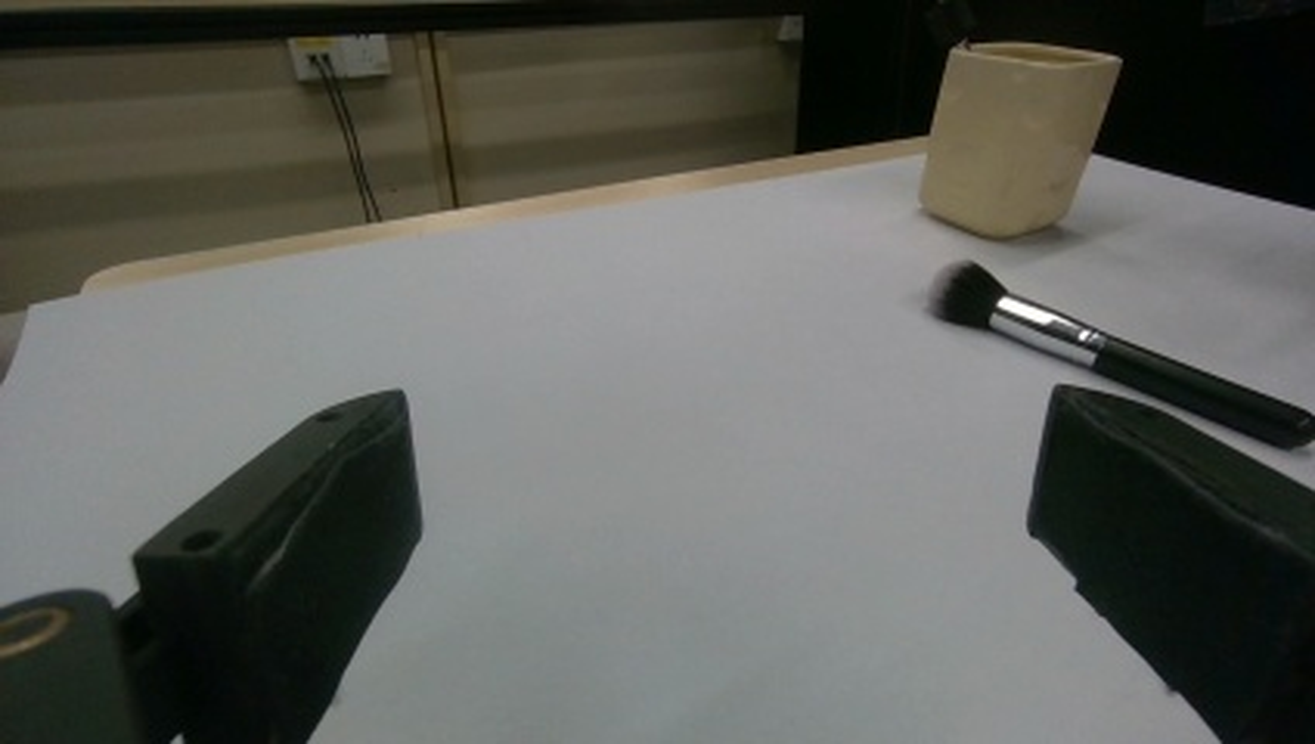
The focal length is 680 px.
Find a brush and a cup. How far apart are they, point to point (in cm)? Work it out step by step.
Brush: pixel (975, 302), depth ≈ 34.1 cm
Cup: pixel (1025, 91), depth ≈ 39.3 cm
Gap in the image plane ≈ 14.1 cm
Depth gap = 39.3 − 34.1 = 5.2 cm
Straight-line distance = √(gap in the image plane² + depth gap²) = √(14.1² + 5.2²) = 15.0 cm
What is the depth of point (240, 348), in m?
0.322
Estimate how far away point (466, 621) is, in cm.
20.0
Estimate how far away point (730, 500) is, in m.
0.243
